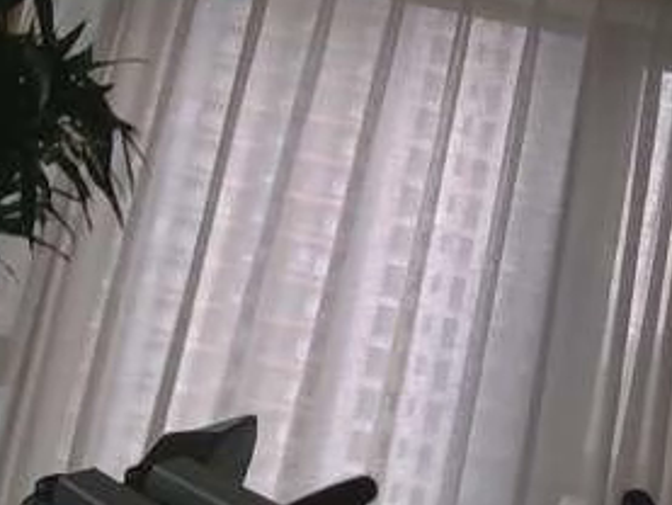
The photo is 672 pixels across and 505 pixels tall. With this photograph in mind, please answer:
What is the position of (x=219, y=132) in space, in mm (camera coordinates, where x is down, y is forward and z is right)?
(-327, 2616, -309)

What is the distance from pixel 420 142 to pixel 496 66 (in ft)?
1.002

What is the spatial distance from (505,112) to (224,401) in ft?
3.531

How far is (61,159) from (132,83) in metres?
0.626

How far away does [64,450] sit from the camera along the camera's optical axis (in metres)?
2.522

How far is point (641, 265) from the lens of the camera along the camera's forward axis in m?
2.543

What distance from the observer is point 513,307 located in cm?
253.0

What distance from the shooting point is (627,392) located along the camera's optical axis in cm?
249.7

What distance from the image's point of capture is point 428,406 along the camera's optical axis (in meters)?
2.494

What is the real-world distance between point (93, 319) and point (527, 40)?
1.399 metres

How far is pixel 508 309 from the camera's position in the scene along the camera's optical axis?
2.529 m

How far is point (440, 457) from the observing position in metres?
2.476

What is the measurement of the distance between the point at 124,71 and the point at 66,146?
55.2 cm

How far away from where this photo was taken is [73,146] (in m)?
2.093

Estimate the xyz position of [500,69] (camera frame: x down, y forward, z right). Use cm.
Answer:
(-51.3, 262.3, 46.2)

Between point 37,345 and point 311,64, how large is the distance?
1034mm

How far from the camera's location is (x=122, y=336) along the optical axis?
2.544 metres

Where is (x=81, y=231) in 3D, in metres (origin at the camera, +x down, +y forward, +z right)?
(-0.058, 2.602, -0.666)
